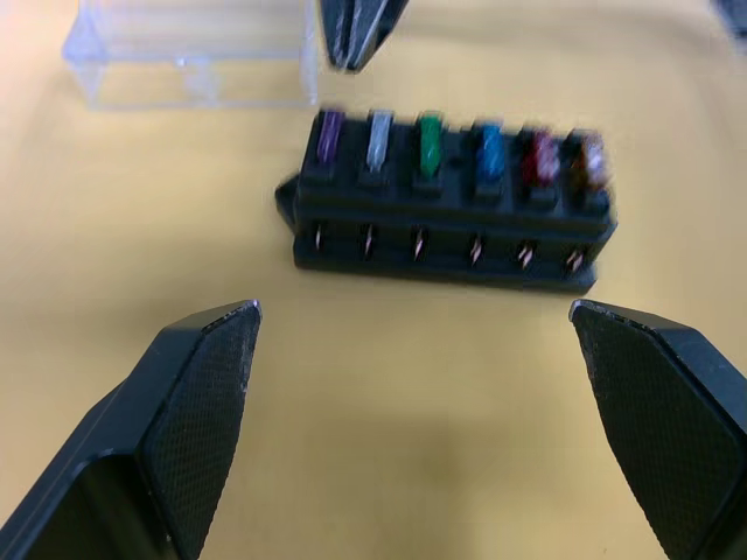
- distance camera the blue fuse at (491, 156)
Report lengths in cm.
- 13.0 cm
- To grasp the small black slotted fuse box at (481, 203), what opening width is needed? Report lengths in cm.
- 4.6 cm
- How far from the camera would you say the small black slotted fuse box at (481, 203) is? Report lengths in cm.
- 12.9 cm
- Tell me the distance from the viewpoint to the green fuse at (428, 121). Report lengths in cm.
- 13.6 cm
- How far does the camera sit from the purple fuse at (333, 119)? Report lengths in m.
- 0.136 m
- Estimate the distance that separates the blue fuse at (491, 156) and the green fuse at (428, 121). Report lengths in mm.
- 22 mm
